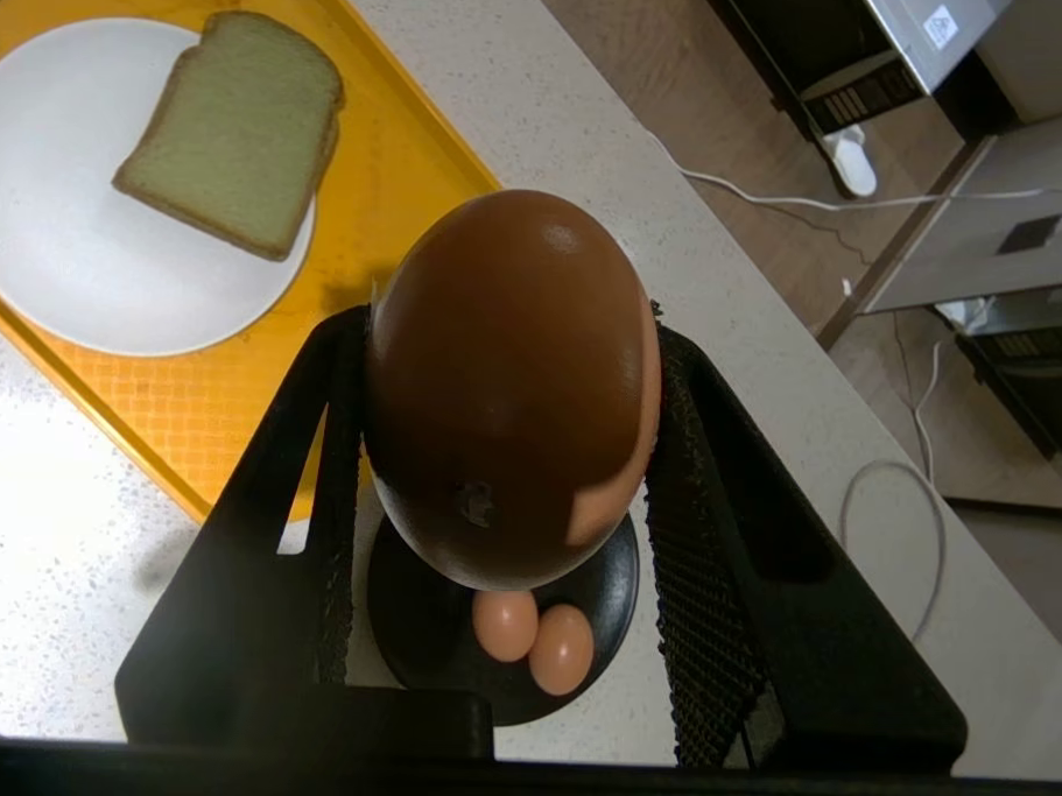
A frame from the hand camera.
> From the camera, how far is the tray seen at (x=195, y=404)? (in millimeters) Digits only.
456
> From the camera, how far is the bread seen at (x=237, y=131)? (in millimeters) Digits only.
436
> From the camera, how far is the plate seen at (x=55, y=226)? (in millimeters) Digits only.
436
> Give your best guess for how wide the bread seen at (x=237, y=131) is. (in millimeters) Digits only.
99
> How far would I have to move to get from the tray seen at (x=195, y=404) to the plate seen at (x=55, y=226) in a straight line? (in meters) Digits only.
0.129
